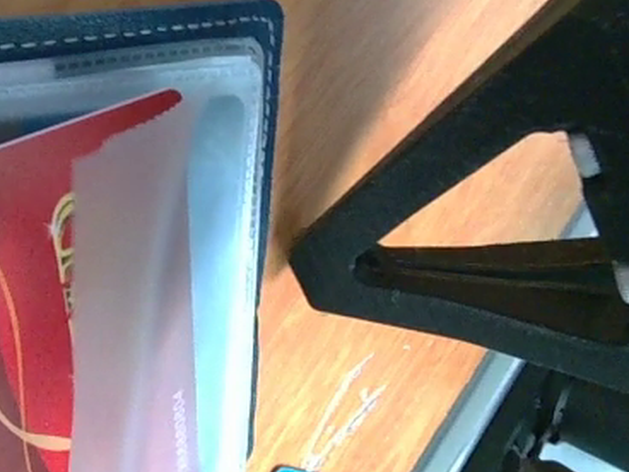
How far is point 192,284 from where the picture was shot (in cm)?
10.9

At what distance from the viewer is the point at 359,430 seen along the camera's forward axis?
21.0cm

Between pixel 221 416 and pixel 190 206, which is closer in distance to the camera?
pixel 190 206

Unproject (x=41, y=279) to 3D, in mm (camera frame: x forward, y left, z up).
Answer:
(81, 35, -6)

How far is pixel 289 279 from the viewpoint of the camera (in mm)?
152

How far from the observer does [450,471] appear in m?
0.294

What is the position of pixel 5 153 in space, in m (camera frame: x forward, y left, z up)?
(0.073, 0.035, 0.010)

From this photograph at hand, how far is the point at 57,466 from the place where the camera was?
9.1 centimetres

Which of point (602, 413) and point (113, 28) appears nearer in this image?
point (113, 28)

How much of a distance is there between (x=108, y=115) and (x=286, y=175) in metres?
0.059

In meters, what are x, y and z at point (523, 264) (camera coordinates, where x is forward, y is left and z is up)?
(0.135, -0.040, -0.006)

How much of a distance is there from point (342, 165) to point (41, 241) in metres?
0.086

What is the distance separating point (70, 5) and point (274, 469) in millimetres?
130

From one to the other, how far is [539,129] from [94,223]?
6.3 centimetres

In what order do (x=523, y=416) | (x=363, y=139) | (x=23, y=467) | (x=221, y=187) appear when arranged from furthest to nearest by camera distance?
(x=523, y=416) > (x=363, y=139) > (x=221, y=187) > (x=23, y=467)

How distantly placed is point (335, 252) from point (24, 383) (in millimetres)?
68

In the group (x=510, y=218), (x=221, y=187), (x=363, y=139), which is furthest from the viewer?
(x=510, y=218)

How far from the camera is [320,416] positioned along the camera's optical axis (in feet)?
0.611

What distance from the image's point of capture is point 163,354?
0.107 m

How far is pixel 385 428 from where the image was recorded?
22.5 cm

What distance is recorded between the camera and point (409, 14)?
0.156 meters

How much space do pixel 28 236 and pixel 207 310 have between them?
0.042 metres

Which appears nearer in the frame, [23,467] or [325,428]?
[23,467]
